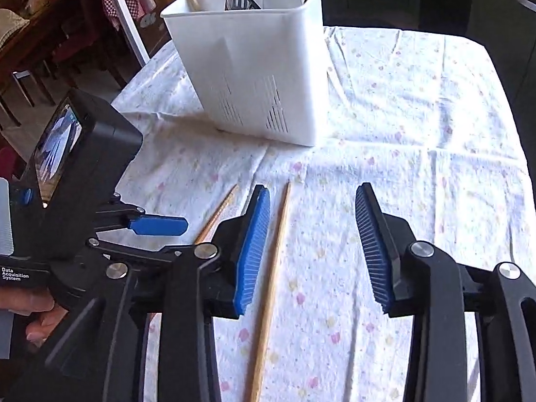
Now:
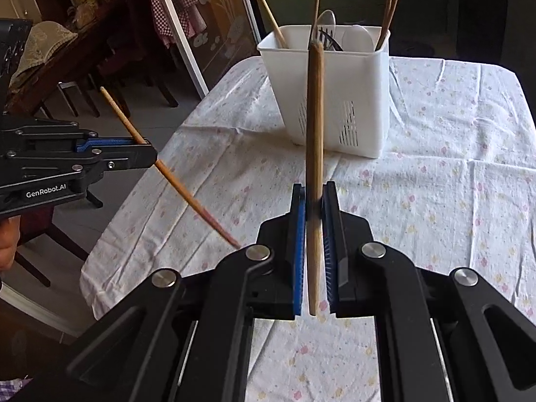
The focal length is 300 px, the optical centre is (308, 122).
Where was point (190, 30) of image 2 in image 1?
[139, 10]
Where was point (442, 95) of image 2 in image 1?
[397, 70]
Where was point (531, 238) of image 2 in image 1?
[510, 247]
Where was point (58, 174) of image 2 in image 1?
moved
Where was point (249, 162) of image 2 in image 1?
[166, 153]
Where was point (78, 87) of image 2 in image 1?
[33, 76]
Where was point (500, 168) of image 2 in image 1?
[469, 159]
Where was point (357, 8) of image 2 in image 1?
out of view
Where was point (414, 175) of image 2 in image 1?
[359, 169]
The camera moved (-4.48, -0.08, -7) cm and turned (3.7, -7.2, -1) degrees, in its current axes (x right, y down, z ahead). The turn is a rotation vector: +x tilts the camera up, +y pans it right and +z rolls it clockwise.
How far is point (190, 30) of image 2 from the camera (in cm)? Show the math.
Match in image 1: (139, 10)
Lens distortion: too large to triangulate
Depth ≈ 124.7 cm
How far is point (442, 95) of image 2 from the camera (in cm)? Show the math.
Match in image 1: (397, 70)
Lens distortion: too large to triangulate
Depth ≈ 44.5 cm
